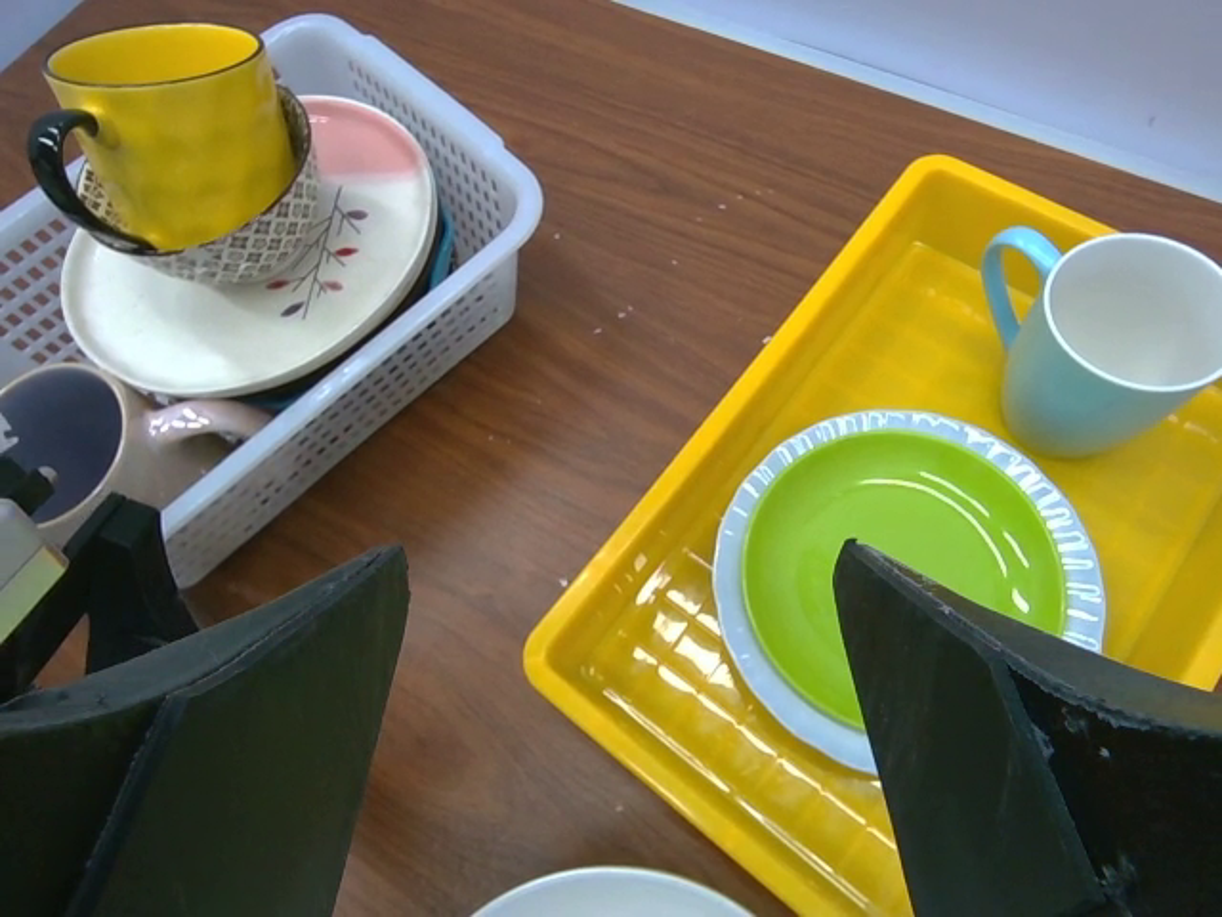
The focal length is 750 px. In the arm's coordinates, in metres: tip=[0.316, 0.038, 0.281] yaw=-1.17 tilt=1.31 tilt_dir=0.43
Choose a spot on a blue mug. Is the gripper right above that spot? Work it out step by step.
Blue mug: pixel (1117, 342)
Where the gripper would land: (688, 717)
Error right in the picture ≈ 0.225 m
Error up in the picture ≈ 0.167 m
Picture right, in the arm's axes = (cos(yaw), sin(yaw)) = (cos(-1.17), sin(-1.17)) = (0.390, -0.921)
Picture up, in the arm's axes = (-sin(yaw), cos(yaw)) = (0.921, 0.390)
Move = error right * picture right + error up * picture up = 0.225 * (0.390, -0.921) + 0.167 * (0.921, 0.390) = (0.242, -0.142) m
Target = tip + move = (0.316, 0.038) + (0.242, -0.142) = (0.558, -0.104) m
Length of the move = sqrt(0.242^2 + (-0.142)^2) = 0.281 m
Lined up (within 0.02 m)? 0.281 >= 0.02, so no
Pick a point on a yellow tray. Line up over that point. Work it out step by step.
Yellow tray: pixel (892, 329)
Where the gripper would land: (688, 717)
Error right in the picture ≈ 0.132 m
Error up in the picture ≈ 0.221 m
Picture right, in the arm's axes = (cos(yaw), sin(yaw)) = (cos(-1.17), sin(-1.17)) = (0.390, -0.921)
Picture up, in the arm's axes = (-sin(yaw), cos(yaw)) = (0.921, 0.390)
Move = error right * picture right + error up * picture up = 0.132 * (0.390, -0.921) + 0.221 * (0.921, 0.390) = (0.255, -0.035) m
Target = tip + move = (0.316, 0.038) + (0.255, -0.035) = (0.571, 0.003) m
Length of the move = sqrt(0.255^2 + (-0.035)^2) = 0.257 m
Lined up already (within 0.02 m)? 0.257 >= 0.02, so no
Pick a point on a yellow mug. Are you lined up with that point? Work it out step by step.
Yellow mug: pixel (172, 106)
Where the gripper would land: (688, 717)
Error right in the picture ≈ -0.192 m
Error up in the picture ≈ 0.216 m
Picture right, in the arm's axes = (cos(yaw), sin(yaw)) = (cos(-1.17), sin(-1.17)) = (0.390, -0.921)
Picture up, in the arm's axes = (-sin(yaw), cos(yaw)) = (0.921, 0.390)
Move = error right * picture right + error up * picture up = -0.192 * (0.390, -0.921) + 0.216 * (0.921, 0.390) = (0.124, 0.261) m
Target = tip + move = (0.316, 0.038) + (0.124, 0.261) = (0.440, 0.299) m
Length of the move = sqrt(0.124^2 + 0.261^2) = 0.289 m
Lined up (within 0.02 m)? 0.289 >= 0.02, so no
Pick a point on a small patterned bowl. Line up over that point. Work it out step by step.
Small patterned bowl: pixel (249, 256)
Where the gripper would land: (688, 717)
Error right in the picture ≈ -0.195 m
Error up in the picture ≈ 0.196 m
Picture right, in the arm's axes = (cos(yaw), sin(yaw)) = (cos(-1.17), sin(-1.17)) = (0.390, -0.921)
Picture up, in the arm's axes = (-sin(yaw), cos(yaw)) = (0.921, 0.390)
Move = error right * picture right + error up * picture up = -0.195 * (0.390, -0.921) + 0.196 * (0.921, 0.390) = (0.104, 0.256) m
Target = tip + move = (0.316, 0.038) + (0.104, 0.256) = (0.420, 0.294) m
Length of the move = sqrt(0.104^2 + 0.256^2) = 0.276 m
Lined up already (within 0.02 m)? 0.276 >= 0.02, so no
